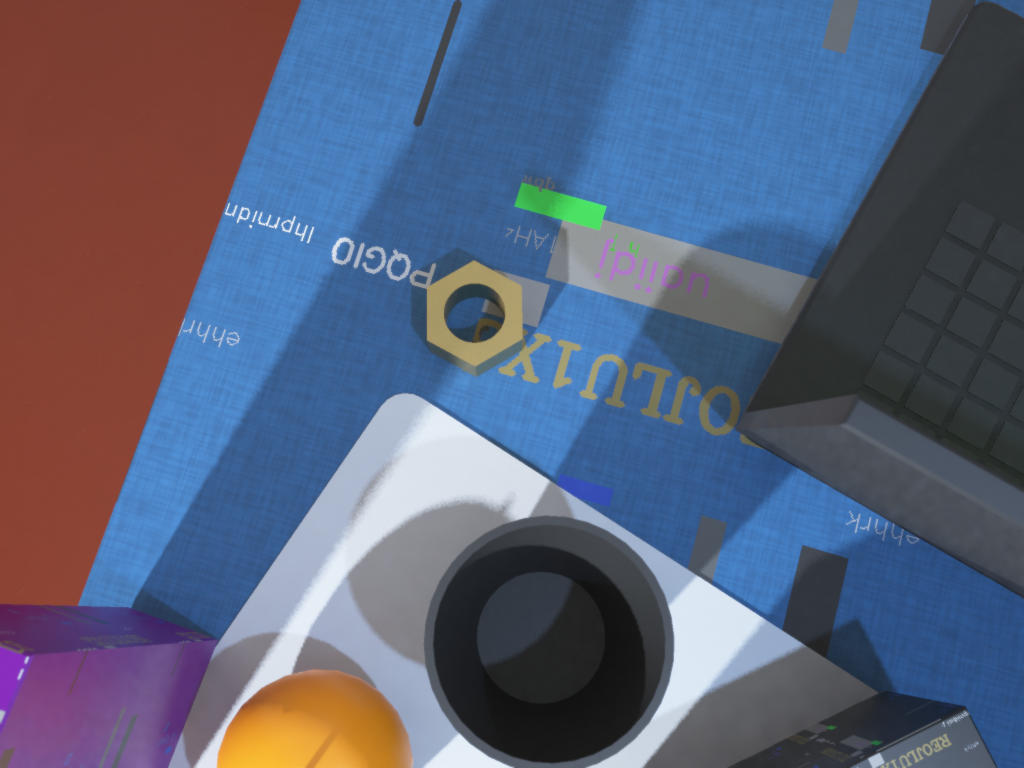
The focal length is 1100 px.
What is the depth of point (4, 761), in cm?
26.9
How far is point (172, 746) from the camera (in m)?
0.421
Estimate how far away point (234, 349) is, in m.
0.462
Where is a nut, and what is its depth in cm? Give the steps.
Position in the image: (467, 288)
Edge pixels: (475, 261), (475, 375)
Size in pixels = 375 - 261 = 114 px
Physical size ≈ 4.7 cm
Depth = focal length · physical size / size in pixels = 1100 · 4.7 / 114 = 45.4 cm
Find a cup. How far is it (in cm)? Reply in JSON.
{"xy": [549, 643], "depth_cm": 43.3}
